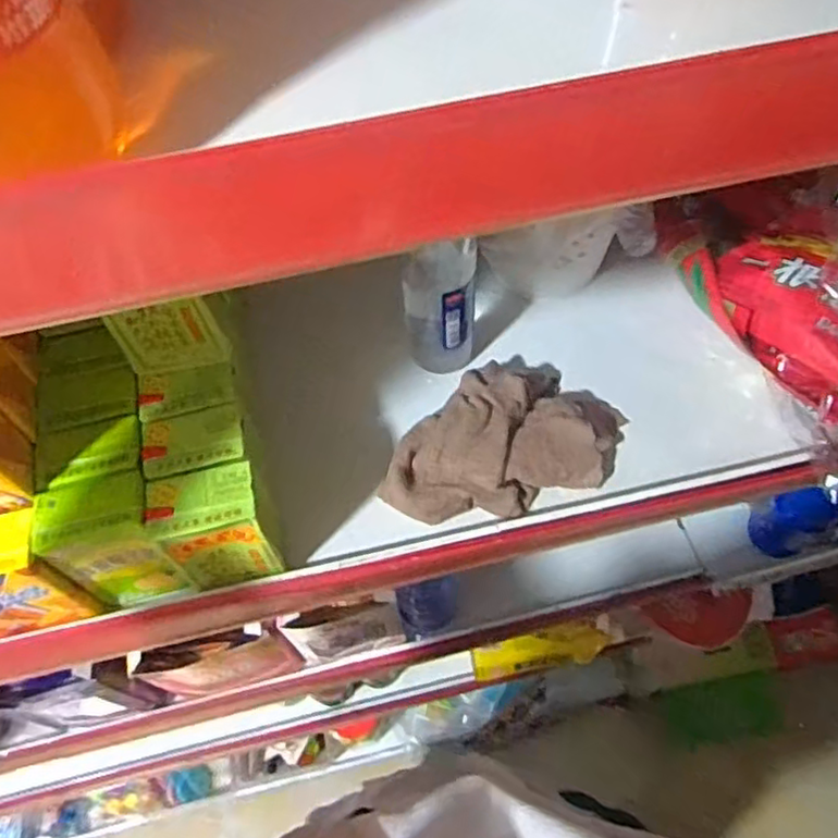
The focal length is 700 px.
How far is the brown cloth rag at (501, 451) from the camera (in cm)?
52.0
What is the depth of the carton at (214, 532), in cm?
45.9
